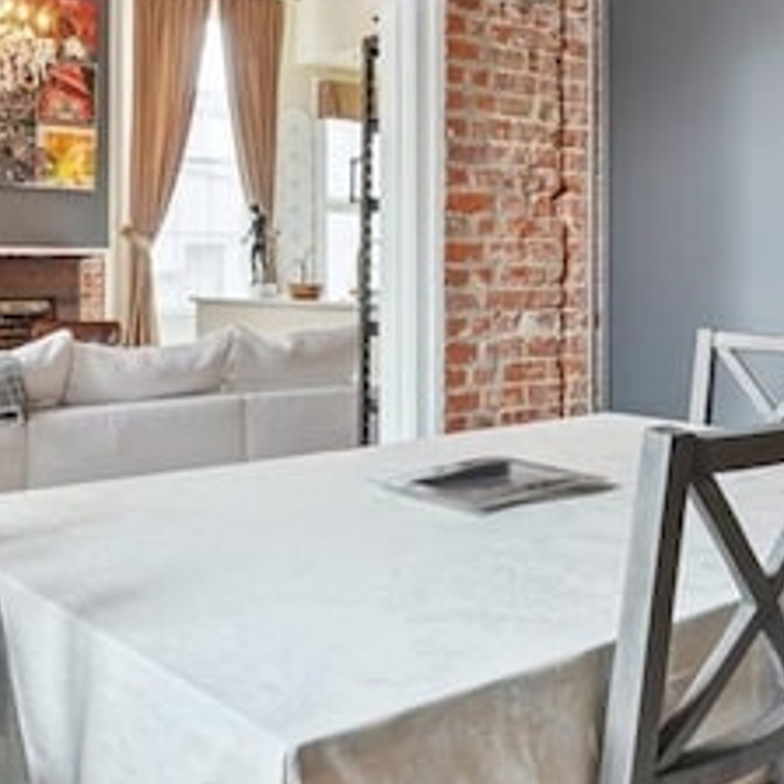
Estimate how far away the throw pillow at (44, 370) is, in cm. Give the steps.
Endpoints: (46, 335), (45, 409)
Physical size ≈ 26.3 cm
Size in pixels = √((46 − 45)² + (409 − 335)²) = 74 px
Focal length ≈ 1170 px
Depth = focal length × physical size ÷ size in pixels = 1170 × 26.3 ÷ 74 = 415.8 cm
